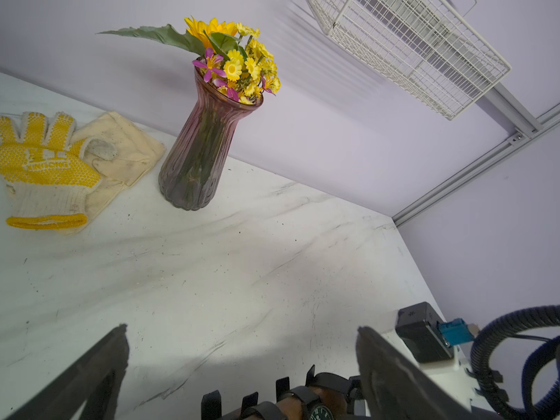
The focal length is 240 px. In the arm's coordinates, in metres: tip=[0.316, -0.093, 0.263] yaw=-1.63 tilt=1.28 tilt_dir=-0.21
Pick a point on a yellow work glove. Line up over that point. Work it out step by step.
Yellow work glove: at (40, 163)
Spot straight below the gripper: (139, 410)
Error right in the picture ≈ -0.206 m
Error up in the picture ≈ 0.233 m
Picture right, in the arm's axes = (cos(yaw), sin(yaw)) = (cos(-1.63), sin(-1.63)) = (-0.059, -0.998)
Picture up, in the arm's axes = (-sin(yaw), cos(yaw)) = (0.998, -0.059)
Move = error right * picture right + error up * picture up = -0.206 * (-0.059, -0.998) + 0.233 * (0.998, -0.059) = (0.245, 0.192) m
Goal = tip + move = (0.316, -0.093) + (0.245, 0.192) = (0.561, 0.099) m
Length of the move = sqrt(0.245^2 + 0.192^2) = 0.311 m
Lined up to begin with (within 0.02 m)? 0.311 >= 0.02, so no
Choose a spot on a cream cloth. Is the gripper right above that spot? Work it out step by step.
Cream cloth: at (125, 153)
Spot straight below the gripper: (139, 410)
Error right in the picture ≈ -0.127 m
Error up in the picture ≈ 0.331 m
Picture right, in the arm's axes = (cos(yaw), sin(yaw)) = (cos(-1.63), sin(-1.63)) = (-0.059, -0.998)
Picture up, in the arm's axes = (-sin(yaw), cos(yaw)) = (0.998, -0.059)
Move = error right * picture right + error up * picture up = -0.127 * (-0.059, -0.998) + 0.331 * (0.998, -0.059) = (0.338, 0.107) m
Goal = tip + move = (0.316, -0.093) + (0.338, 0.107) = (0.654, 0.014) m
Length of the move = sqrt(0.338^2 + 0.107^2) = 0.355 m
Lined up (within 0.02 m)? 0.355 >= 0.02, so no
